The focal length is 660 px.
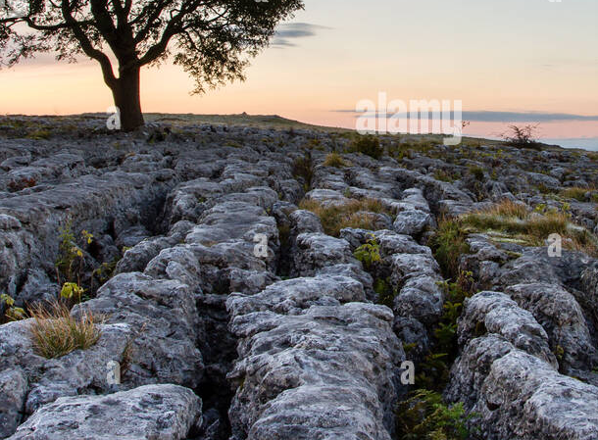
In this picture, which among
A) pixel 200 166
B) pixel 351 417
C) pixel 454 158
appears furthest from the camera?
pixel 454 158

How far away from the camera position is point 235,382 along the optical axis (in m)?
8.21

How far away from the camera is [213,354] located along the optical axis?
9.53 meters

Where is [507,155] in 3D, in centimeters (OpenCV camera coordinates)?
(1168, -359, 3563)

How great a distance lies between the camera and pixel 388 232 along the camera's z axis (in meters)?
14.0

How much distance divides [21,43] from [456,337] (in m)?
30.5

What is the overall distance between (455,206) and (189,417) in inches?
453

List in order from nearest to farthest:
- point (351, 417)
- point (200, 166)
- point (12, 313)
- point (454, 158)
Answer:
point (351, 417) → point (12, 313) → point (200, 166) → point (454, 158)

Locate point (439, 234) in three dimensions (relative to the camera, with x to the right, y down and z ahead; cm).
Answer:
(311, 33, 1431)

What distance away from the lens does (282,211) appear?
16672mm

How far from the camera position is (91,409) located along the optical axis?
6.73 m

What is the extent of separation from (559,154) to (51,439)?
39189 millimetres

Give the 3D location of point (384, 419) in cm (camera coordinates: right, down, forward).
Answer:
(103, 231, 784)

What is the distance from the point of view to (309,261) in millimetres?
12651

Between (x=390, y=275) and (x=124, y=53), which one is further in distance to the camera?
(x=124, y=53)

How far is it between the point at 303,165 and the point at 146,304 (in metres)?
17.2

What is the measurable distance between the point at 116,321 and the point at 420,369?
13.3ft

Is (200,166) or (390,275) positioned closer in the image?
(390,275)

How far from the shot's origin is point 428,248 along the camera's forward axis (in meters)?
13.4

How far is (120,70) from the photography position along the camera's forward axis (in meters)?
35.9

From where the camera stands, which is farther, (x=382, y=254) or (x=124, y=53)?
(x=124, y=53)

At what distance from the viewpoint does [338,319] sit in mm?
9289

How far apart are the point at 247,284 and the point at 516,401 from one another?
515 cm
